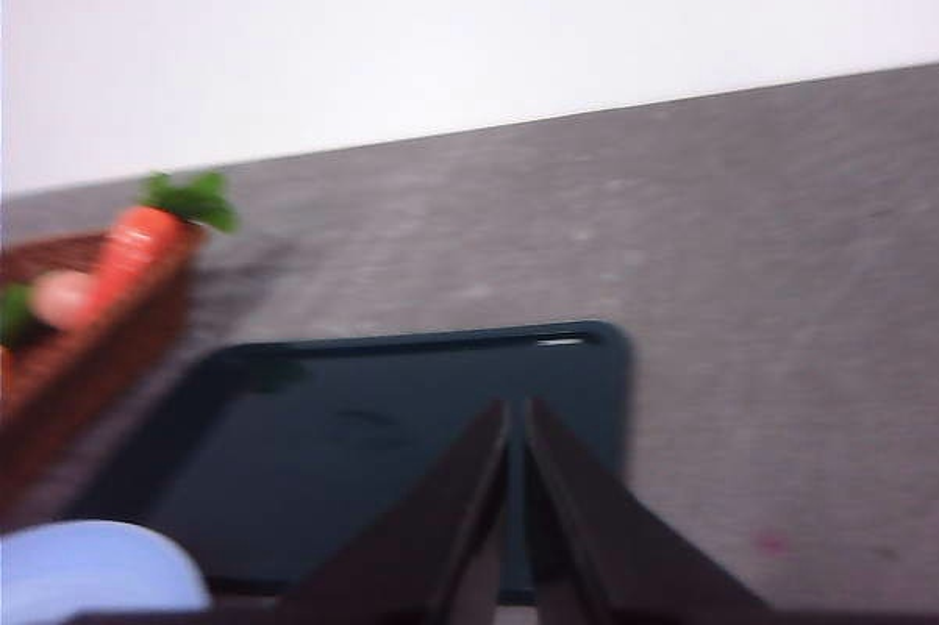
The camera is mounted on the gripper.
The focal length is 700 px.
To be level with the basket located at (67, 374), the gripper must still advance 0.23 metres.
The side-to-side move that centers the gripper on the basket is 0.24 metres to the left.
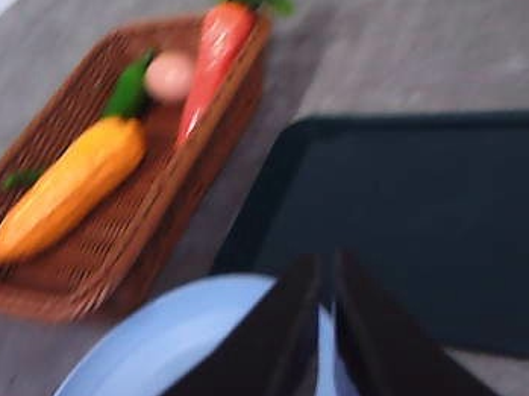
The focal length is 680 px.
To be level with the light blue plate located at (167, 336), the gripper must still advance 0.23 metres.
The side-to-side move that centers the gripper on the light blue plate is 0.09 metres to the left.
